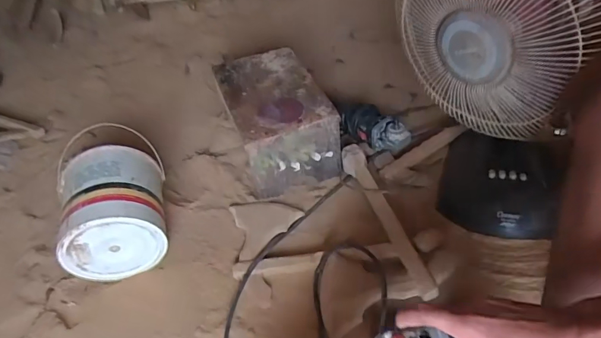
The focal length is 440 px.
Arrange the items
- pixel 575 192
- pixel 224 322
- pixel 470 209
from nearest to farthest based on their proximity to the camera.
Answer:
pixel 575 192 → pixel 224 322 → pixel 470 209

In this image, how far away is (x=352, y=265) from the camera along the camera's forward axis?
2.447 ft

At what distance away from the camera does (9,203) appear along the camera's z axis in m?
0.950

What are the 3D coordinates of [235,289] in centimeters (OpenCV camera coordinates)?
(-11.6, 21.4, 78.5)

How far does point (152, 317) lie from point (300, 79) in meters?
0.547

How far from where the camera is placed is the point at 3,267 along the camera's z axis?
84.1 cm

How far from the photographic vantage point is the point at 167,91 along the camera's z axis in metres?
1.223

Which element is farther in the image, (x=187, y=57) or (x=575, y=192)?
(x=187, y=57)

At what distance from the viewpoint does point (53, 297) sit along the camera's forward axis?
78.8 cm

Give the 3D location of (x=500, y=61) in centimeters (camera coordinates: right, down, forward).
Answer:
(25.9, -13.9, 57.2)

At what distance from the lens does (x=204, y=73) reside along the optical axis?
1.282 m

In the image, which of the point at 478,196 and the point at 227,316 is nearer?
the point at 227,316

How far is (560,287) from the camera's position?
0.448 metres

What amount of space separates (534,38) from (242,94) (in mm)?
566

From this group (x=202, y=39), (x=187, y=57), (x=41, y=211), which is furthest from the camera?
(x=202, y=39)

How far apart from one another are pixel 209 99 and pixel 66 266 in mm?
614

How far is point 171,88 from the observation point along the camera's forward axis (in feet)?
4.024

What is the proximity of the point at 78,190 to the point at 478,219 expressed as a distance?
71.4 cm

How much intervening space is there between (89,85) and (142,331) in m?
0.783

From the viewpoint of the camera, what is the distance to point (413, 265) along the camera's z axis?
723 millimetres

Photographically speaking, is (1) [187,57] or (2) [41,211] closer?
(2) [41,211]

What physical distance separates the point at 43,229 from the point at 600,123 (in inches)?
37.85

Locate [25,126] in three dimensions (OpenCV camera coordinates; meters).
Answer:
(-0.668, -0.105, 1.073)
